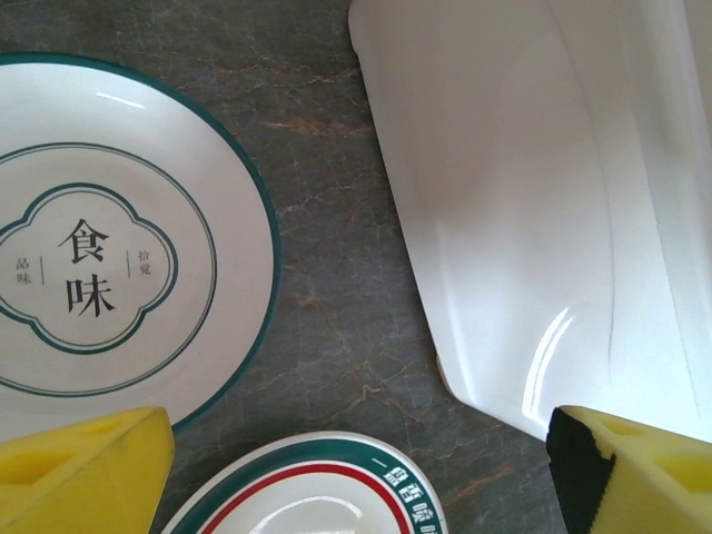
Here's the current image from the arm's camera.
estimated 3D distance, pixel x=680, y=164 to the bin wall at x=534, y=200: 2.7 inches
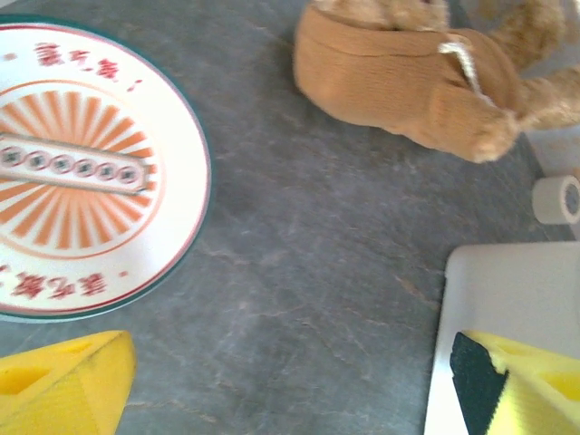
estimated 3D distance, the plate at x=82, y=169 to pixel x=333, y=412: 11.3 inches
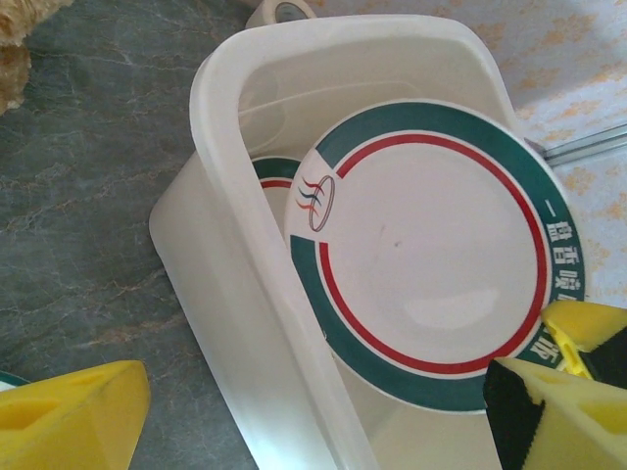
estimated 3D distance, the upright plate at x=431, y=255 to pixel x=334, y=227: 2.3 inches
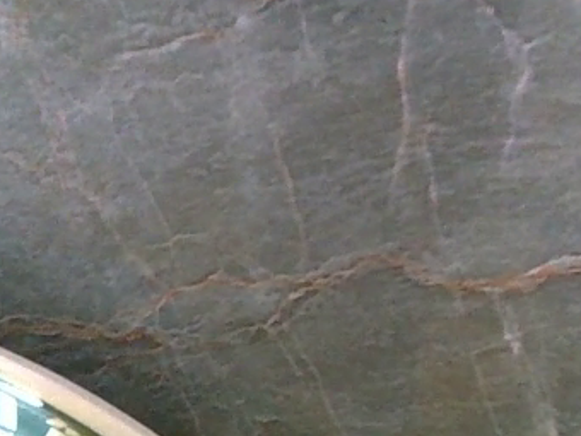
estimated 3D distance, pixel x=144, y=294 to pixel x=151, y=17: 1.4 inches
